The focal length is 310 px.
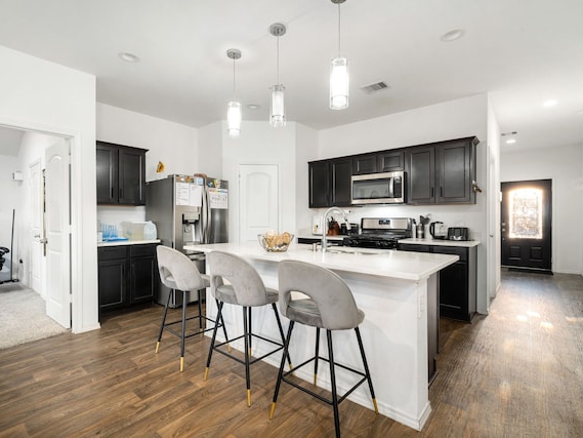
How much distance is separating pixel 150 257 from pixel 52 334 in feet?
4.42

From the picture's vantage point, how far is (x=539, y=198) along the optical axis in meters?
7.19

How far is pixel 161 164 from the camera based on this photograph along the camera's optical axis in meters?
4.70

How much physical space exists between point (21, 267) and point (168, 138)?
365cm

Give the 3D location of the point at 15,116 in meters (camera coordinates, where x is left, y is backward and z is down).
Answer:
(2.59, -2.87, -0.96)

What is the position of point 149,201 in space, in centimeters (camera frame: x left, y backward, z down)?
(212, -459, -26)

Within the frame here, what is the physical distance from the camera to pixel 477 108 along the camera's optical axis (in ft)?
13.5

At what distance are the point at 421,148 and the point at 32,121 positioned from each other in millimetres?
4471

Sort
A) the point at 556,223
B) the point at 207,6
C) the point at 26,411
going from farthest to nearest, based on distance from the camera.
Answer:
the point at 556,223 → the point at 207,6 → the point at 26,411

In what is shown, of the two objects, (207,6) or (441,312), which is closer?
(207,6)

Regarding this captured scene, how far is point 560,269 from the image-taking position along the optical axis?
7.00 meters

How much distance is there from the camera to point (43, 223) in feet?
14.1

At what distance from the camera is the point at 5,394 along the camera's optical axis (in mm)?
2151

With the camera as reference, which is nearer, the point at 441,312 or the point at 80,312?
the point at 80,312

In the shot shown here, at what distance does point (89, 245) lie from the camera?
340 centimetres

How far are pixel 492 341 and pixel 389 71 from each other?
2977 millimetres

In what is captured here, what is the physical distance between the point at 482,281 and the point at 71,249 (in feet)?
16.2

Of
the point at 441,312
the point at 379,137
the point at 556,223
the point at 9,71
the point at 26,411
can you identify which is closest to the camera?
the point at 26,411

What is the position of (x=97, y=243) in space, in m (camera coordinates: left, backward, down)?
(2.31, -3.67, 0.29)

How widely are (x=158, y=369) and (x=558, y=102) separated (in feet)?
18.9

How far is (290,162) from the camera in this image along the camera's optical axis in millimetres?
5143

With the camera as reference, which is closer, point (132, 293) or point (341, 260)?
point (341, 260)

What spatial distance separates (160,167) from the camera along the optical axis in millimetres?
4688
